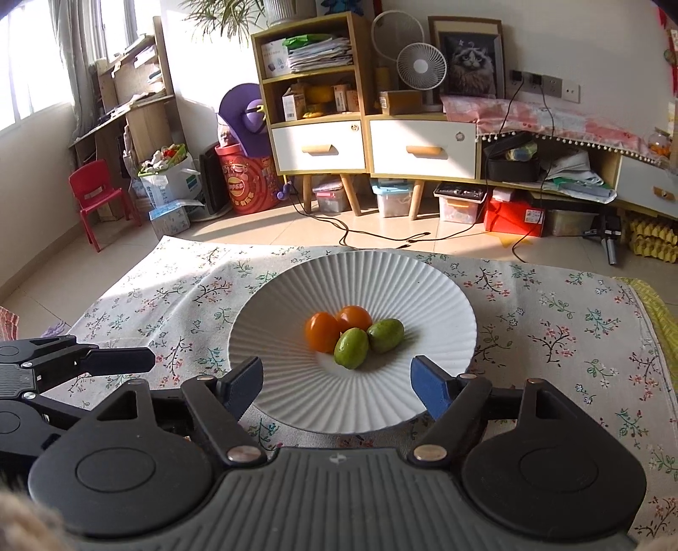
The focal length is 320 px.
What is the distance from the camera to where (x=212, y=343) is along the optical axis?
308 mm

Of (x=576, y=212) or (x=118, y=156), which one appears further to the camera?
(x=118, y=156)

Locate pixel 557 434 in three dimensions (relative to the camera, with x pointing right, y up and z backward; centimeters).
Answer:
(5.1, -3.3, -5.3)

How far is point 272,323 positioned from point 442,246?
0.82 m

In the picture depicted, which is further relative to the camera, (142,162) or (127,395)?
(142,162)

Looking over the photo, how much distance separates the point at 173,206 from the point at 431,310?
1.41 m

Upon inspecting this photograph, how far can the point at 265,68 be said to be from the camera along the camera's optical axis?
928mm

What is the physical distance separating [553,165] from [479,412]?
109.6 centimetres

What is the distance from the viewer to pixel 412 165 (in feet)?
3.20

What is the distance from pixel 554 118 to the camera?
712 mm

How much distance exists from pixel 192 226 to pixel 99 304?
1085 mm

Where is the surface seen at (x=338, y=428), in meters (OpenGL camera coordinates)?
(0.002, -0.086, -0.181)

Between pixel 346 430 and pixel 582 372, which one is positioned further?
pixel 582 372

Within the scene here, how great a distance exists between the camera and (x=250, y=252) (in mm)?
439

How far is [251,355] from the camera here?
0.25 m

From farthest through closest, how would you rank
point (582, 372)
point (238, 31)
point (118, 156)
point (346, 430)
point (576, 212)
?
point (118, 156) → point (238, 31) → point (576, 212) → point (582, 372) → point (346, 430)

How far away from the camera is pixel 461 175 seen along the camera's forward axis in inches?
36.75

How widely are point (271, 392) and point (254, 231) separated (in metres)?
1.09

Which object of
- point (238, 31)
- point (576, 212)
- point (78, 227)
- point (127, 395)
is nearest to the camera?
point (127, 395)

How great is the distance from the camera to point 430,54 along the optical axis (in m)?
0.80

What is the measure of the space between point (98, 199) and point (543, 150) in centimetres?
217.3

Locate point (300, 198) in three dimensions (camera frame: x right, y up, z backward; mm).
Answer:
(-148, 375, -1276)

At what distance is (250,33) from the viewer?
36.26 inches
